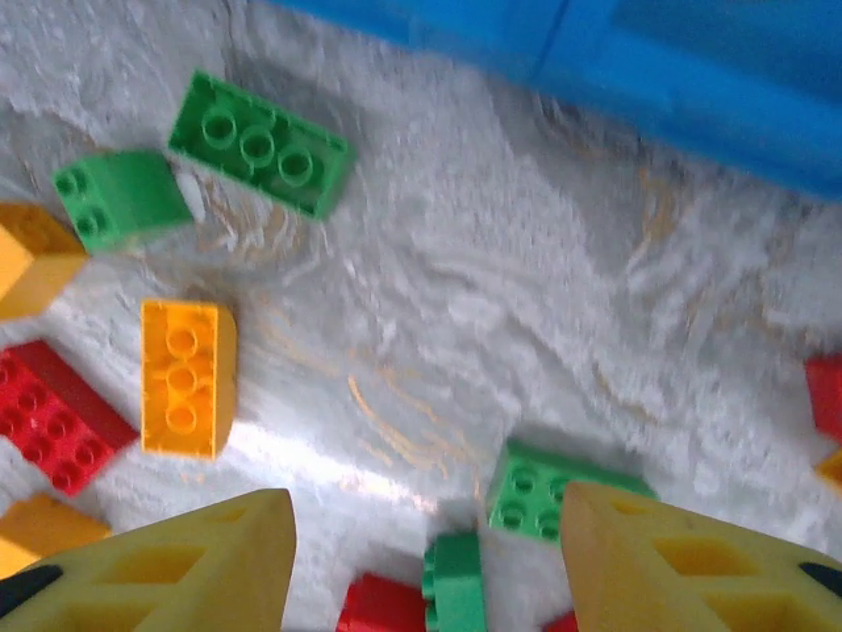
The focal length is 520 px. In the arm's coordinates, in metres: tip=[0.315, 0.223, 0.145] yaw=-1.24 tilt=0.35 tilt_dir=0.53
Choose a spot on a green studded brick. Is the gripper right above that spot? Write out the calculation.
Green studded brick: pixel (451, 586)
Going straight down, the gripper lands at: (447, 370)
Offset right in the image ≈ 0.002 m
Offset up in the image ≈ -0.083 m
Image right, in the arm's axes = (cos(yaw), sin(yaw)) = (cos(-1.24), sin(-1.24)) = (0.325, -0.946)
Image up, in the arm's axes = (-sin(yaw), cos(yaw)) = (0.946, 0.325)
Move = offset right · image right + offset up · image up = 0.002 · (0.325, -0.946) + (-0.083) · (0.946, 0.325) = (-0.078, -0.029) m
New position = tip + move = (0.315, 0.223) + (-0.078, -0.029) = (0.237, 0.194) m
Length of the move = √((-0.078)² + (-0.029)²) = 0.083 m
Lined up (within 0.02 m)? 0.083 ≥ 0.02, so no
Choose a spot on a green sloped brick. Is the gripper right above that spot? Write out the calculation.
Green sloped brick: pixel (530, 481)
Going straight down, the gripper lands at: (447, 370)
Offset right in the image ≈ 0.034 m
Offset up in the image ≈ -0.042 m
Image right, in the arm's axes = (cos(yaw), sin(yaw)) = (cos(-1.24), sin(-1.24)) = (0.325, -0.946)
Image up, in the arm's axes = (-sin(yaw), cos(yaw)) = (0.946, 0.325)
Move = offset right · image right + offset up · image up = 0.034 · (0.325, -0.946) + (-0.042) · (0.946, 0.325) = (-0.029, -0.046) m
New position = tip + move = (0.315, 0.223) + (-0.029, -0.046) = (0.286, 0.177) m
Length of the move = √((-0.029)² + (-0.046)²) = 0.054 m
Lined up (within 0.02 m)? 0.054 ≥ 0.02, so no
